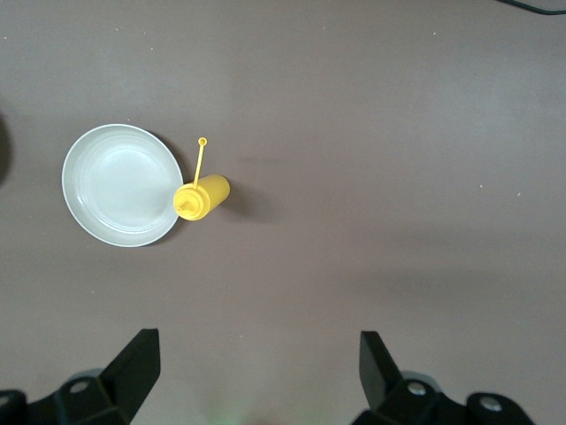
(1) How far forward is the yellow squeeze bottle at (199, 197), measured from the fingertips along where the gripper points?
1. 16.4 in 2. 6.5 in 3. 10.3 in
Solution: 3
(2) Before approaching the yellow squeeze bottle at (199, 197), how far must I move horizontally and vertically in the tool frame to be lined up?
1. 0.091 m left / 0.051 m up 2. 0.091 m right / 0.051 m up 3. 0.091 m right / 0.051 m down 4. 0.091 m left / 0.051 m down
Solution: 1
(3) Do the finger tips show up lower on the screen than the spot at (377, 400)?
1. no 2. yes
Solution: 1
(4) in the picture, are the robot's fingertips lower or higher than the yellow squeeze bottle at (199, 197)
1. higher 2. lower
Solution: 2
